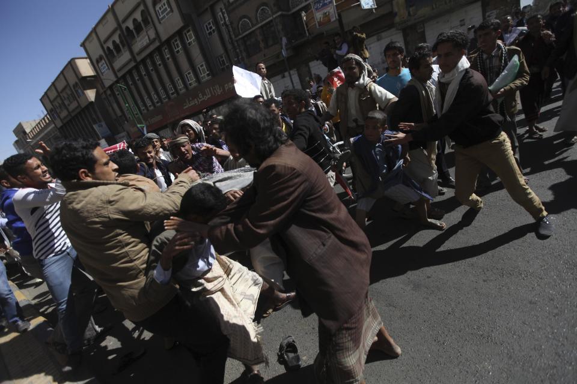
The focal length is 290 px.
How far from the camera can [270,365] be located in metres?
2.31

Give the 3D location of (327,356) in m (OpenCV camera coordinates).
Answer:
(0.21, 0.90, 1.56)

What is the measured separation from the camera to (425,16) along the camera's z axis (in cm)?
1398

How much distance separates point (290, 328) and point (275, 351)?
0.24 m

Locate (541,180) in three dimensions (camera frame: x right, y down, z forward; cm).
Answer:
(299, -13, 336)

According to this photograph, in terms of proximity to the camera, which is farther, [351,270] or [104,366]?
[104,366]

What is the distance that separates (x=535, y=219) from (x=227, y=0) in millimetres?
23482

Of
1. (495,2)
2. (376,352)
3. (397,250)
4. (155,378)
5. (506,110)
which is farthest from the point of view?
(495,2)

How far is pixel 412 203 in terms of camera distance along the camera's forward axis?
337 cm

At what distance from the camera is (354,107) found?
376cm

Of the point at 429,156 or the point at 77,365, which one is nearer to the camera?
the point at 77,365

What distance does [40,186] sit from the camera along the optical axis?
2.57 m

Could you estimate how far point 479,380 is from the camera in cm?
170

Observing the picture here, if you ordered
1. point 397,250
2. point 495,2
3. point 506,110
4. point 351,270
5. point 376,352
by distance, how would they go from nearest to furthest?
point 351,270
point 376,352
point 397,250
point 506,110
point 495,2

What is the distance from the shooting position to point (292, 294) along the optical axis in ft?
9.69

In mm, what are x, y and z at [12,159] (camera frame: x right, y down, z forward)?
(-2331, -277, 2408)

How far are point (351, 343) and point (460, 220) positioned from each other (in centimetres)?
232

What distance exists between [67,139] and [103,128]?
130ft

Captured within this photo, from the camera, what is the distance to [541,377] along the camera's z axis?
1.60 metres

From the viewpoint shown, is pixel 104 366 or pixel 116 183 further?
pixel 104 366

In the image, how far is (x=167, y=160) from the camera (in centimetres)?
494

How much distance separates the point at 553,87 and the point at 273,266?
908 centimetres

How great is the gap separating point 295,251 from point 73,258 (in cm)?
260
